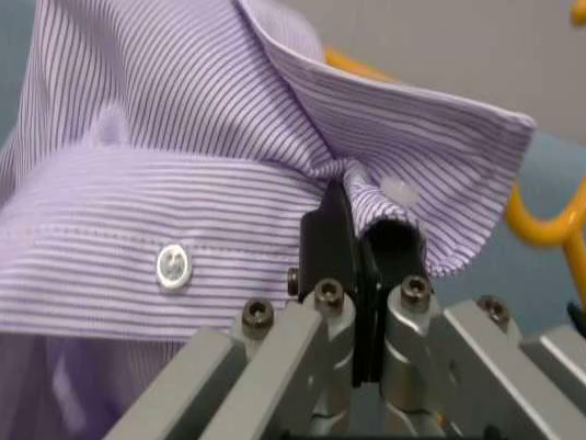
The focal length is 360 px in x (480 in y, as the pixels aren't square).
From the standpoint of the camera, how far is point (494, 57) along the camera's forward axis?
0.571 meters

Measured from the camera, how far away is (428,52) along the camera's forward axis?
23.32 inches

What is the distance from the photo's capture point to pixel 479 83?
0.592 m

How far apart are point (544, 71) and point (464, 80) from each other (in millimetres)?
123

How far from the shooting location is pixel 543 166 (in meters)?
0.492

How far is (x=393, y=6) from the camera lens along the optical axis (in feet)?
1.889

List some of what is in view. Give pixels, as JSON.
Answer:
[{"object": "white button", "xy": [170, 263]}]

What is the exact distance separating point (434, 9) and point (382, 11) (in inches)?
3.29

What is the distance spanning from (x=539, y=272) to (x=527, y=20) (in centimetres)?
30.0

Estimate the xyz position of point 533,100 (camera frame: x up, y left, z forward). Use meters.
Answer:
(0.151, -0.408, 0.575)

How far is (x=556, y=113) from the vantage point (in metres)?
0.573

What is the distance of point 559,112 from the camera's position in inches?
22.53

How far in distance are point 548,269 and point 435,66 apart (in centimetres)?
30.5

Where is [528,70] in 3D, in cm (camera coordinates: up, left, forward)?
(18.5, -39.1, 56.3)

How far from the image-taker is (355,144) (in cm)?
13.0
